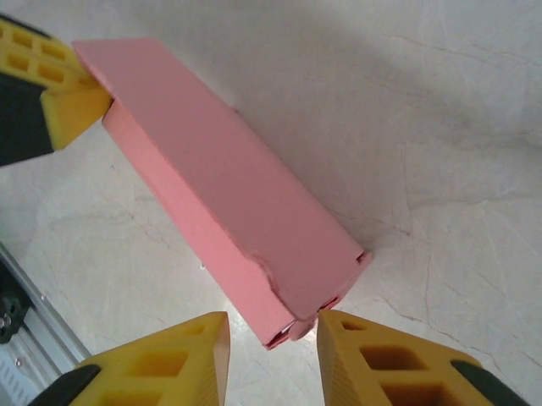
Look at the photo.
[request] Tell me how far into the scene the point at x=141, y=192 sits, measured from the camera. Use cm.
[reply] That's 30.6 cm.
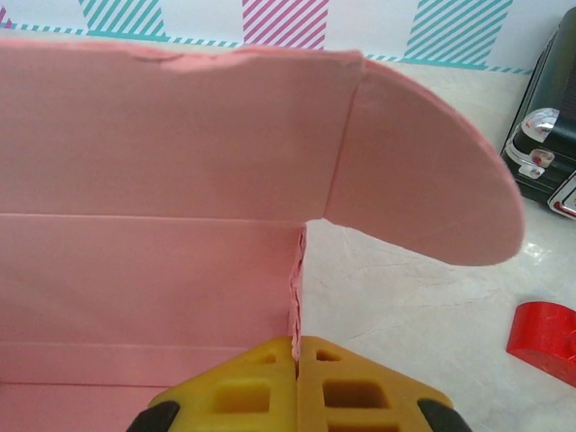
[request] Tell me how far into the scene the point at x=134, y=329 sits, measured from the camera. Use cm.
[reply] That's 13.0 cm.
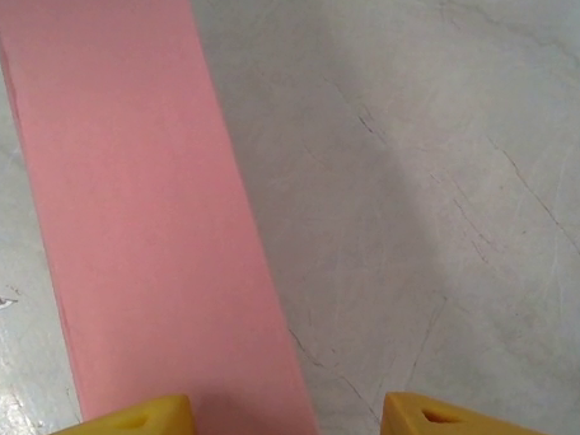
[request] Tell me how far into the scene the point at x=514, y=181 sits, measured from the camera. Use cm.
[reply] That's 21.8 cm.
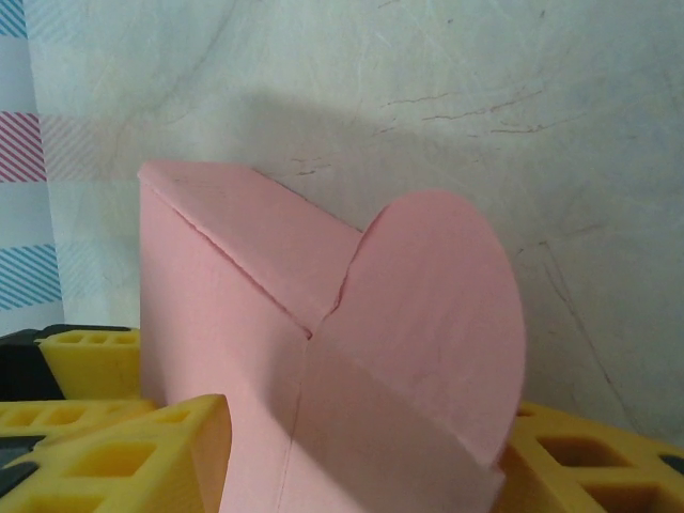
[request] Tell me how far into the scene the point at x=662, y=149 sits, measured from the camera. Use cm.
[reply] That's 7.2 cm.
